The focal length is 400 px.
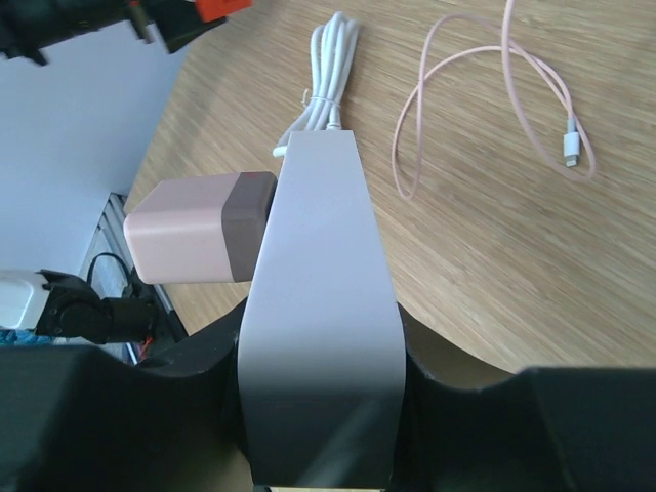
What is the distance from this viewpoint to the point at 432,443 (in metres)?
0.060

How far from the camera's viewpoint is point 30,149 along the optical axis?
2.109ft

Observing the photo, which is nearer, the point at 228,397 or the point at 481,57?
the point at 228,397

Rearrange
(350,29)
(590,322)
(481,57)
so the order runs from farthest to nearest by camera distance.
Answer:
(350,29) → (481,57) → (590,322)

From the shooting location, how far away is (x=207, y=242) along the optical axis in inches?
4.48

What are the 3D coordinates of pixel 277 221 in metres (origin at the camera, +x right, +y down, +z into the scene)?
(-0.014, -0.006, 0.108)

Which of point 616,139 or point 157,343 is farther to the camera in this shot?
point 157,343

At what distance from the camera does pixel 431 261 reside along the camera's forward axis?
1.005ft

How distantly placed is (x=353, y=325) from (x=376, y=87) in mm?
330

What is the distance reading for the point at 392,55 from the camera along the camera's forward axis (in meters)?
0.359

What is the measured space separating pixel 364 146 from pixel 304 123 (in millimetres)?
61

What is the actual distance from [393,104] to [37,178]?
0.640 meters

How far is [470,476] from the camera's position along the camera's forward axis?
48mm

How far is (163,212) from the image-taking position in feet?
0.374

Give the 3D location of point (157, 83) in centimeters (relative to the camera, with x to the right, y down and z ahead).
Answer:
(-29.7, -27.9, 68.7)

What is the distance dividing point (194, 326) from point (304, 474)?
0.464m

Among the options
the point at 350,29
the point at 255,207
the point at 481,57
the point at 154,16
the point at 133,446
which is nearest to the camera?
the point at 133,446

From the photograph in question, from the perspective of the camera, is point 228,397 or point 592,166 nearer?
point 228,397

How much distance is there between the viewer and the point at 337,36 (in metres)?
0.365

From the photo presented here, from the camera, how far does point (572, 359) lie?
0.776ft

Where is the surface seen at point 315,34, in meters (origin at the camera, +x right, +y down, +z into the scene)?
(-0.014, -0.204, 0.386)

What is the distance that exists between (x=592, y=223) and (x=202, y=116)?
50.7 centimetres

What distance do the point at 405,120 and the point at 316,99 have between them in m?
0.089
